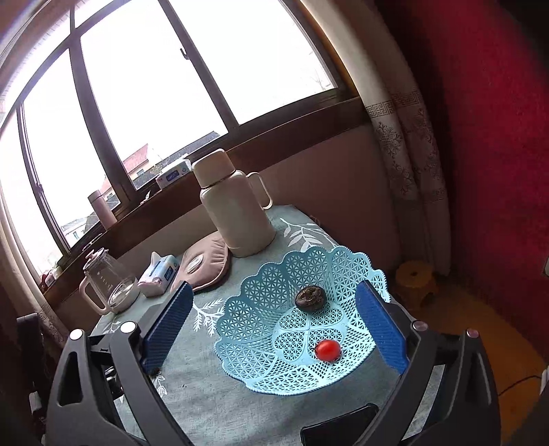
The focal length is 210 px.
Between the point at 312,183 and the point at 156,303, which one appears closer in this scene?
the point at 156,303

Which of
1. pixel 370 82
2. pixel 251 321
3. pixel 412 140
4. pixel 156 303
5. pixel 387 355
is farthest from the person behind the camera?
pixel 412 140

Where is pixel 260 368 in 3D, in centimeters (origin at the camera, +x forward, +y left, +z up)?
(20.6, 1.3, -16.8)

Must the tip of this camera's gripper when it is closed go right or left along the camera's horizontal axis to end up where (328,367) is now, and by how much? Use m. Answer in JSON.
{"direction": "right", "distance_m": 0.059}

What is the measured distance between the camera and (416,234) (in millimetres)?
795

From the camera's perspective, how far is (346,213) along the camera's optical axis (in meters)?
0.840

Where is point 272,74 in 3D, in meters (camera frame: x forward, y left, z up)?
(0.723, 0.000, 0.630)

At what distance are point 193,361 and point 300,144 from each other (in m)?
0.712

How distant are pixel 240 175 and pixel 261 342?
0.339 meters

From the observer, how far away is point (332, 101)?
788 mm

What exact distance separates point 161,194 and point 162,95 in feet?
1.433

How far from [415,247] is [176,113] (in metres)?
1.218

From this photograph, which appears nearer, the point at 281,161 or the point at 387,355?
the point at 387,355

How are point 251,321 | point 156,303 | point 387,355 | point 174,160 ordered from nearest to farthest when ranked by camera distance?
point 387,355, point 251,321, point 156,303, point 174,160

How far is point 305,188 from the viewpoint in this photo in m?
0.769

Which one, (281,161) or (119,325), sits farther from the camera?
(281,161)

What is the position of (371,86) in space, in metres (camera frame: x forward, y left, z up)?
(0.578, -0.357, 0.499)

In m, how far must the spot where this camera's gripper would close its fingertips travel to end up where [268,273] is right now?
0.197

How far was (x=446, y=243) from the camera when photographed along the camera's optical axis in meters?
0.715

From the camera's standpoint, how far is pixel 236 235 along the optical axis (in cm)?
47.6

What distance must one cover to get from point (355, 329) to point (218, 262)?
0.328 meters

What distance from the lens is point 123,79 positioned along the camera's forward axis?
0.586m

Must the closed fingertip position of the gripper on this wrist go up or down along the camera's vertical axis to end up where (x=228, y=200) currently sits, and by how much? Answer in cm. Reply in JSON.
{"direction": "up", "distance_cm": 8.9}

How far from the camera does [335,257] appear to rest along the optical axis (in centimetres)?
28.8

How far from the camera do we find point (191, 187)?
67.4 centimetres

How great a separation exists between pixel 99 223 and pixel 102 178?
207 millimetres

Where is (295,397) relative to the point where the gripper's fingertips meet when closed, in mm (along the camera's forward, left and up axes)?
(41, -24, -148)
